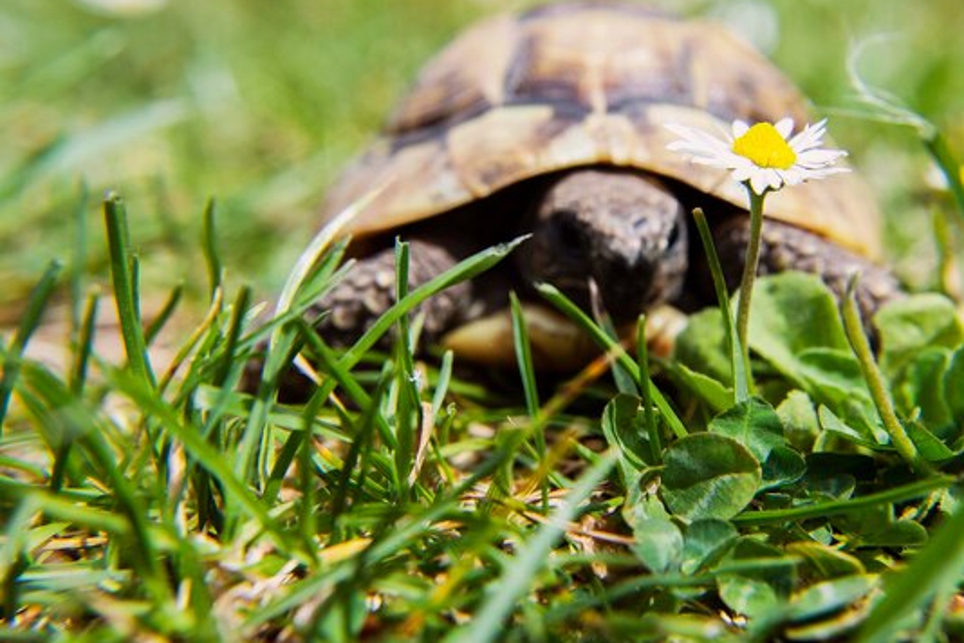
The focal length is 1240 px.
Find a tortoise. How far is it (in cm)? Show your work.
Position in the image: (582, 177)
Endpoints: (327, 205), (858, 177)
Span in the image = √((858 − 327)² + (205 − 177)²) = 532 px
Real span ≈ 9.1 cm
Depth = focal length × real span / span in the image = 1240 × 9.1 / 532 = 21.2 cm
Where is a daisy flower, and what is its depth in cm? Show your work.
Position in the image: (757, 176)
Endpoints: (739, 400), (764, 125)
Span in the image = √((764 − 739)² + (400 − 125)²) = 276 px
Real span ≈ 3.5 cm
Depth = focal length × real span / span in the image = 1240 × 3.5 / 276 = 15.7 cm
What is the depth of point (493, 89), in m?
0.225
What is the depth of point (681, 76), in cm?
22.2
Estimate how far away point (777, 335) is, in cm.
18.0
